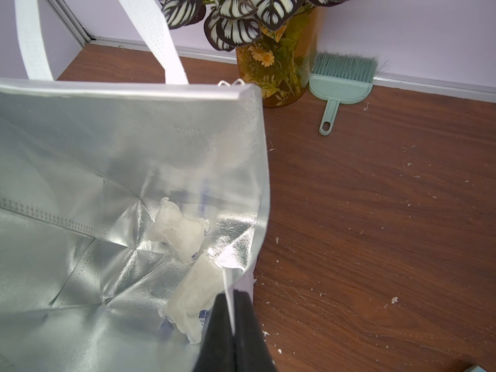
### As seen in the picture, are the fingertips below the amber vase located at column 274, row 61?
Yes.

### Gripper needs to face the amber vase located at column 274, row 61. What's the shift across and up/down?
Right by 0.081 m, then up by 0.109 m.

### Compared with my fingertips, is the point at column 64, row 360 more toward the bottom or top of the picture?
Bottom.

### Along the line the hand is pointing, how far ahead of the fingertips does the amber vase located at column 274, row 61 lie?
Around 0.340 m.

